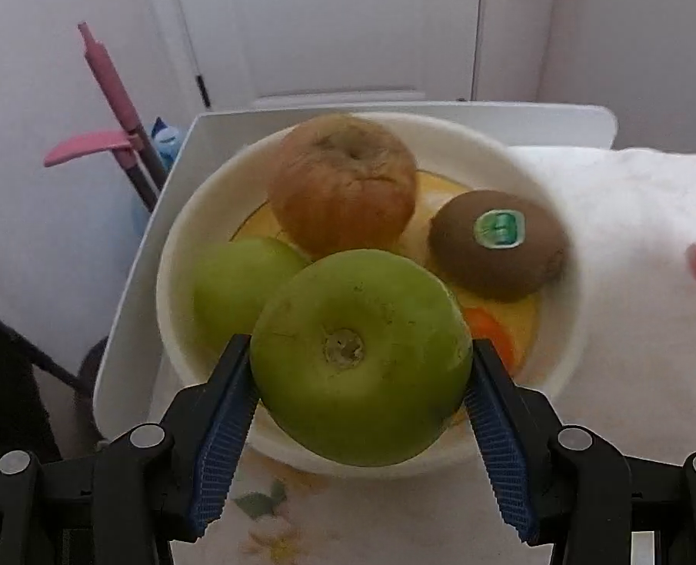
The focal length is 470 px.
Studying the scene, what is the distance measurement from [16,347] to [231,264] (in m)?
0.37

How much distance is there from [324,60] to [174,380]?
3.654ft

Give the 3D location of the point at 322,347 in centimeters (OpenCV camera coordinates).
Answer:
(-0.5, 1.3, 9.6)

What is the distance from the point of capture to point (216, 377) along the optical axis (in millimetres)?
98

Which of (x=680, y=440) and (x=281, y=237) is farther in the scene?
(x=281, y=237)

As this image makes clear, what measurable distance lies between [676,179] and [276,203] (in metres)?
0.26

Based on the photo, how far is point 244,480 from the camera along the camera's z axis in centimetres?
18.8

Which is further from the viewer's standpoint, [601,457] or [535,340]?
[535,340]

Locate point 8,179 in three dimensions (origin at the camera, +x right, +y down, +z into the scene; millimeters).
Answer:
(-536, -143, 589)

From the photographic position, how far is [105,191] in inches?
34.84

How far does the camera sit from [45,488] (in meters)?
0.07

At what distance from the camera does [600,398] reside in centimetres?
19.4

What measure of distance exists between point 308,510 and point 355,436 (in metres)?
0.11

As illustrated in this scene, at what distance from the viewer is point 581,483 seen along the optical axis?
66 millimetres

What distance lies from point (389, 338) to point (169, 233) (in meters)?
0.16

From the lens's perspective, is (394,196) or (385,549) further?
(394,196)

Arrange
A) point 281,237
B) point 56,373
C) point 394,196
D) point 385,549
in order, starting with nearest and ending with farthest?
point 385,549, point 394,196, point 281,237, point 56,373

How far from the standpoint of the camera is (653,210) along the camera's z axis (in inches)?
9.78

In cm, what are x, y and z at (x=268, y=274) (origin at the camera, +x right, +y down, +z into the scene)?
(-3.2, -0.3, 18.7)

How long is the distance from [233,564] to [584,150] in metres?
0.31

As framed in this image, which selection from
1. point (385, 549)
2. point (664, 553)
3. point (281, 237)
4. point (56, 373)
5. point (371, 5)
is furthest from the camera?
point (371, 5)

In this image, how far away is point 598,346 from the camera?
8.22 inches

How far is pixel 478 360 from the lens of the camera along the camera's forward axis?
106mm
